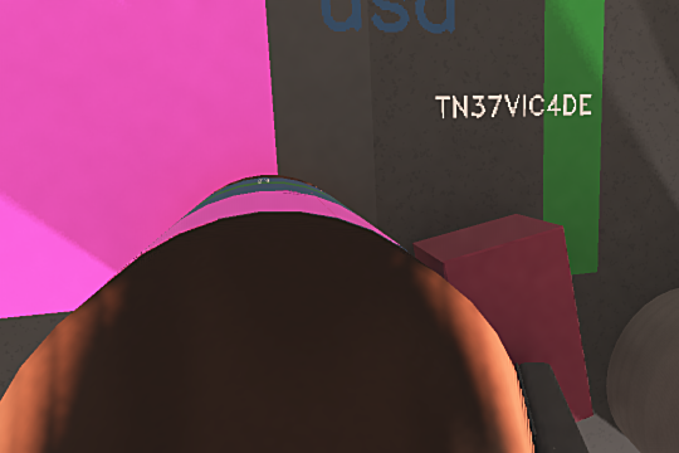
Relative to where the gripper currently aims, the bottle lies three centimetres left and seven centimetres up.
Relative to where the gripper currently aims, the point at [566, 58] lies two centimetres right and six centimetres up.
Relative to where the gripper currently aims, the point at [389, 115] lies three centimetres left and five centimetres up.
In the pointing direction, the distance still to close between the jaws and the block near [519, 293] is one centimetre.
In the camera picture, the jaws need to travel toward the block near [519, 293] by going up.
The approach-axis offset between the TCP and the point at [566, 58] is six centimetres.
